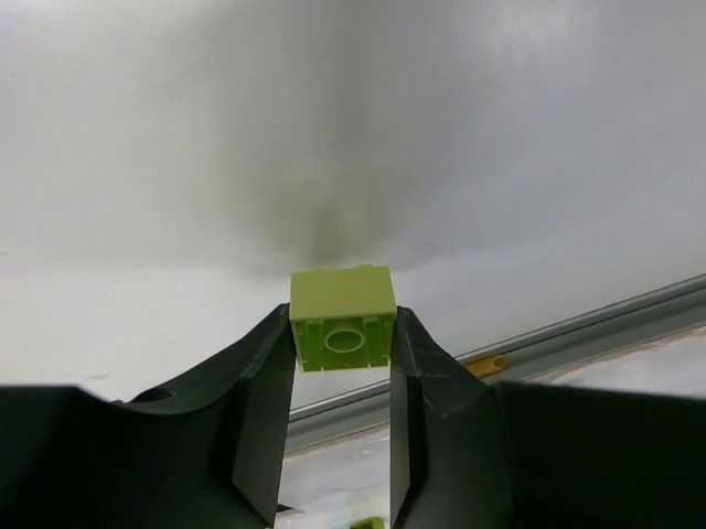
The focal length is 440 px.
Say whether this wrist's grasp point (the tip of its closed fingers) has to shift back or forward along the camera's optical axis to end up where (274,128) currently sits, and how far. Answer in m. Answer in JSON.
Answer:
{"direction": "back", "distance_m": 0.022}

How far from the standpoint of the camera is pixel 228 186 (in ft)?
0.457

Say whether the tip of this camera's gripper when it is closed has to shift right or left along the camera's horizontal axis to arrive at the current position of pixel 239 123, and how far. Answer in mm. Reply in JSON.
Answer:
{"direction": "left", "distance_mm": 27}

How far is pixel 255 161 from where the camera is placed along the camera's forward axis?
13.4 centimetres

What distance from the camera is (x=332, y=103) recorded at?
4.88 inches

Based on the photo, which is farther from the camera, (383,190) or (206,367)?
(383,190)

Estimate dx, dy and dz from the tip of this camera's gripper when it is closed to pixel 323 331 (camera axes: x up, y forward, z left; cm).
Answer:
(-0.3, -1.1, 0.3)

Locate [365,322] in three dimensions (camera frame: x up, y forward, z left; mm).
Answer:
(-17, 137, -4)

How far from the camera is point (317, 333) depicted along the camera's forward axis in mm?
138

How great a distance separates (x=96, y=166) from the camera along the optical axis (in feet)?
0.421

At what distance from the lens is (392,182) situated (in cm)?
14.6

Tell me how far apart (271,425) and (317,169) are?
78 millimetres

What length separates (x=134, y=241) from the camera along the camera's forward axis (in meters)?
0.150

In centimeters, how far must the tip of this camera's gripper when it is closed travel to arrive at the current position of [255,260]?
3.9

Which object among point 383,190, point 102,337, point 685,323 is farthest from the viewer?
point 685,323

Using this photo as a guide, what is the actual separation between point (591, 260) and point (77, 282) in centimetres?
21.0

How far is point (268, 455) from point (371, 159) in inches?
3.61

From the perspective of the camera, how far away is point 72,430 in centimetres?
4.1

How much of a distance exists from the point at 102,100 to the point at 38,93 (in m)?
0.015

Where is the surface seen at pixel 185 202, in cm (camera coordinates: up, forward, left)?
(2.2, 14.1, 5.5)

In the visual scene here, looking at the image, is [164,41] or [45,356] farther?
[45,356]

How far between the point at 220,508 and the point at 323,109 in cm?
10.2

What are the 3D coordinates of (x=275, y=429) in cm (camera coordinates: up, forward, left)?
(-4.2, 11.3, 2.0)

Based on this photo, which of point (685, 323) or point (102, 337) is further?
point (685, 323)

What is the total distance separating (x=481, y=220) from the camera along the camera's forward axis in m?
0.164

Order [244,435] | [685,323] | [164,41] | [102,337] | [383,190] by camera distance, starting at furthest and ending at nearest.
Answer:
1. [685,323]
2. [102,337]
3. [383,190]
4. [164,41]
5. [244,435]

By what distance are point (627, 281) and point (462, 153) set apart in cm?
12.2
